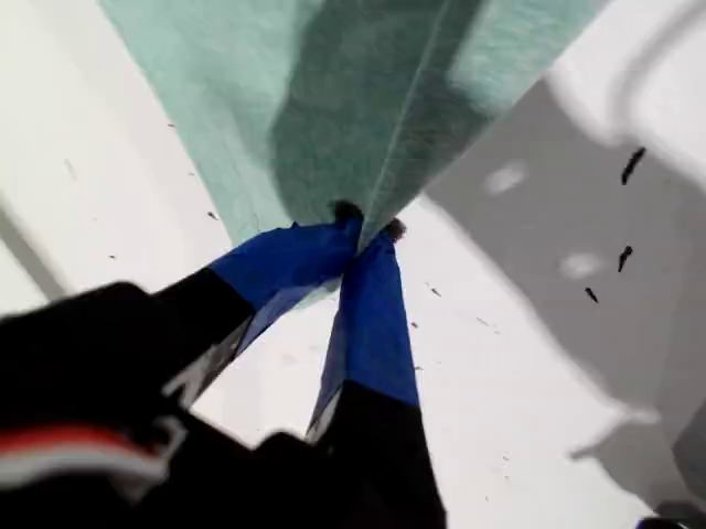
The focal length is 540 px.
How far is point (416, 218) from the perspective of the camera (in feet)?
0.56

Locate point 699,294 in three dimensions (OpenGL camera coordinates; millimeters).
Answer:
(92, -8, -144)

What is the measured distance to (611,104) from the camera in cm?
12.6

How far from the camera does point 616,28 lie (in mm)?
117

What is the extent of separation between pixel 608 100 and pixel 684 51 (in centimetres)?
1.7

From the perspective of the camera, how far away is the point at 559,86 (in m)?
0.13

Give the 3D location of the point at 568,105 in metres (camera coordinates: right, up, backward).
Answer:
(0.053, 0.038, -0.131)

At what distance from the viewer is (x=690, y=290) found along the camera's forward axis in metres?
0.14

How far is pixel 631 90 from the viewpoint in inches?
4.85

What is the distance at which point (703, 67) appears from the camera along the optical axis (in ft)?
0.38

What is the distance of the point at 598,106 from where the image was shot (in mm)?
128

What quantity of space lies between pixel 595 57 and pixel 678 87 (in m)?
0.02

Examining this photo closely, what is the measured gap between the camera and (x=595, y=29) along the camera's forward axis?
11.9 centimetres

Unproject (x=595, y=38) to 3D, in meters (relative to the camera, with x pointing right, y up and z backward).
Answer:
(0.054, 0.050, -0.120)
